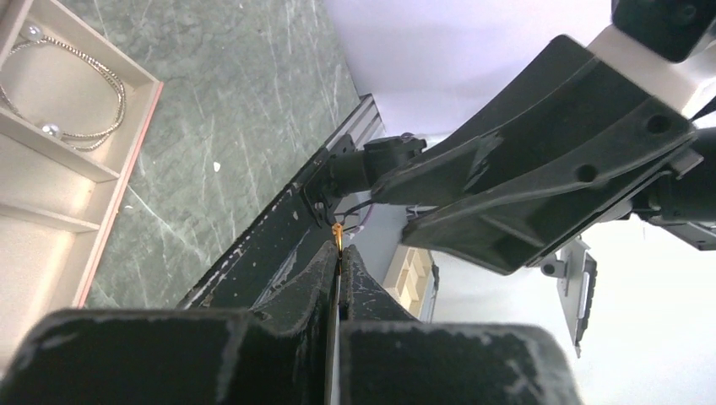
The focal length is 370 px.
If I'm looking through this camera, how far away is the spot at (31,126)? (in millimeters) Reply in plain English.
The z-distance from the camera to the spot at (31,126) is 211 millimeters.
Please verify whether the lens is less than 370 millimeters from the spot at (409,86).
no
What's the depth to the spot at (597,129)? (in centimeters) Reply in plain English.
The range from the camera to the spot at (597,129) is 16.6 centimeters.
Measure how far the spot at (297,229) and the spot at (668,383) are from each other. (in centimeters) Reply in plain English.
Measured point to point, the spot at (297,229) and the spot at (668,383) are 149.0 centimeters apart.
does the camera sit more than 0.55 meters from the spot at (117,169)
no
